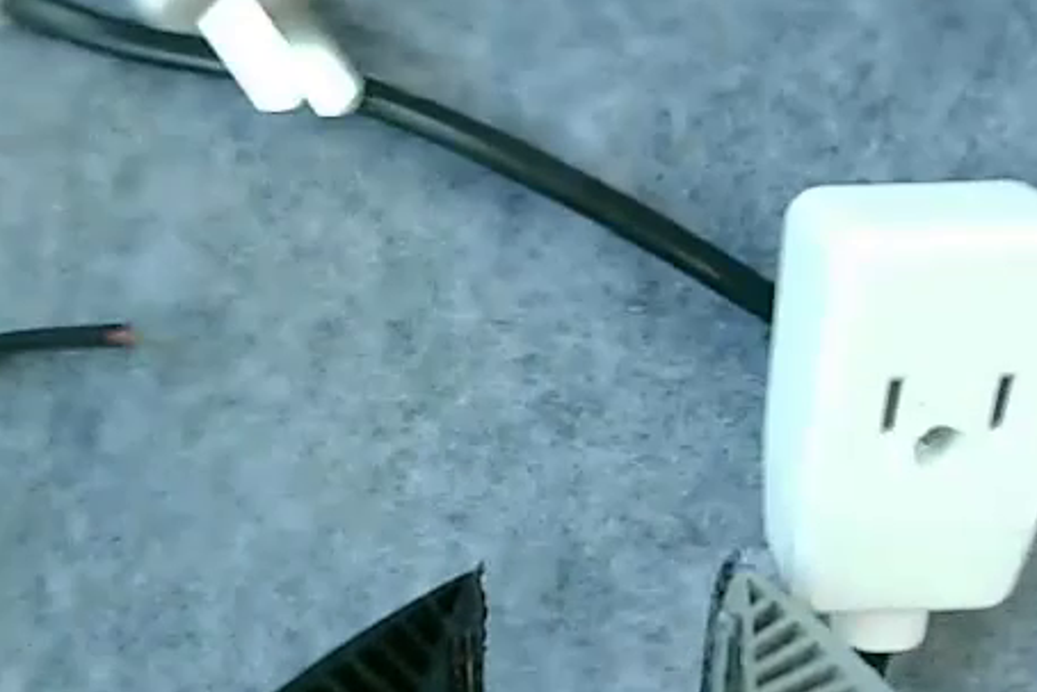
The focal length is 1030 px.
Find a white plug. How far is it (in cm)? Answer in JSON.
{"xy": [935, 316], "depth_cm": 11.0}
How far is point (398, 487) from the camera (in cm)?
15.5
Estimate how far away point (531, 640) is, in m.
0.159
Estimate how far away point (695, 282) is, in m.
0.134
